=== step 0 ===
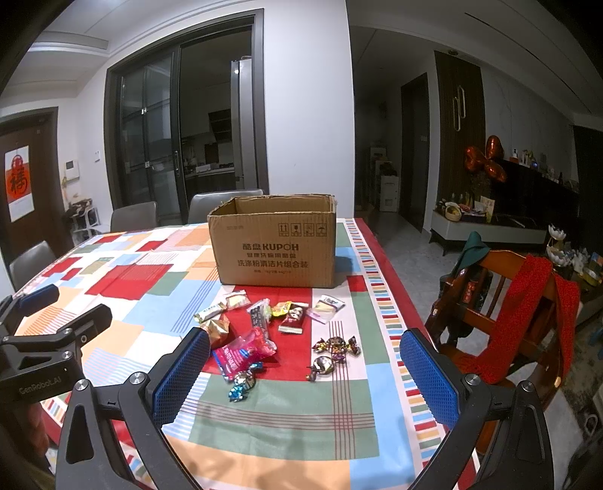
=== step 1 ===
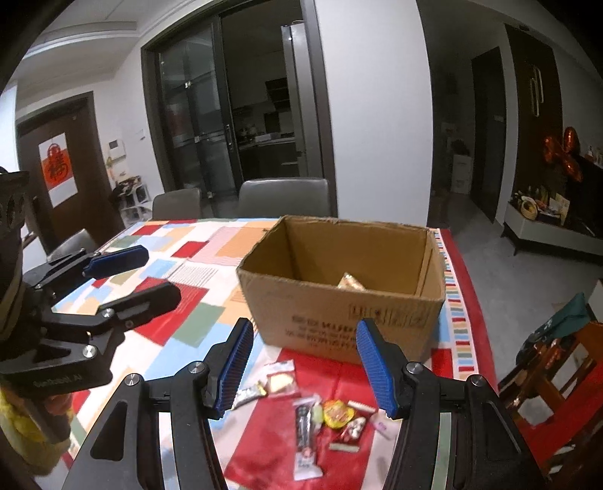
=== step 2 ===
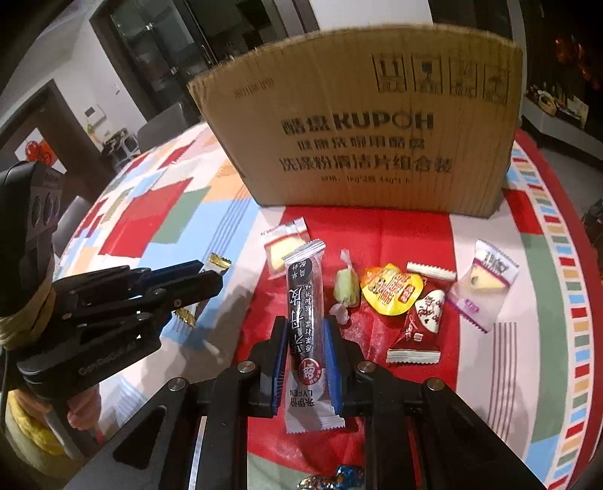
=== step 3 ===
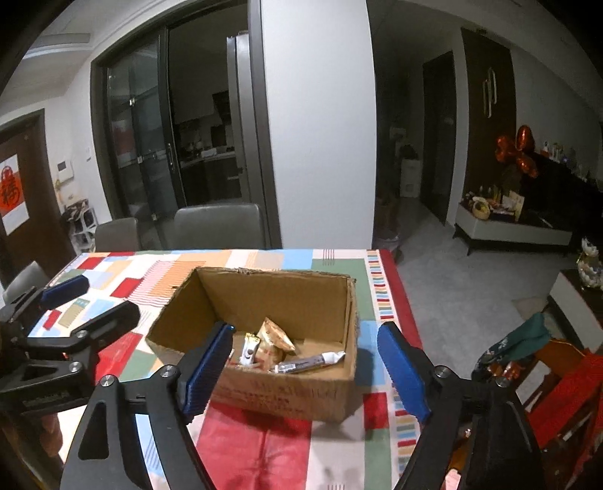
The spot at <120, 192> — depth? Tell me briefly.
The depth is 152.1 centimetres.
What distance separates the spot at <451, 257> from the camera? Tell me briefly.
182.8 centimetres or so.
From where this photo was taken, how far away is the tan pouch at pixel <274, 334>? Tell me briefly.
The tan pouch at pixel <274, 334> sits about 33.9 centimetres away.
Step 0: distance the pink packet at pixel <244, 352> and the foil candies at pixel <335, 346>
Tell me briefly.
My estimate is 11.9 centimetres.
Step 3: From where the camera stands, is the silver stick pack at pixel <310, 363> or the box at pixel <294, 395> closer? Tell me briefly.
The box is nearer.
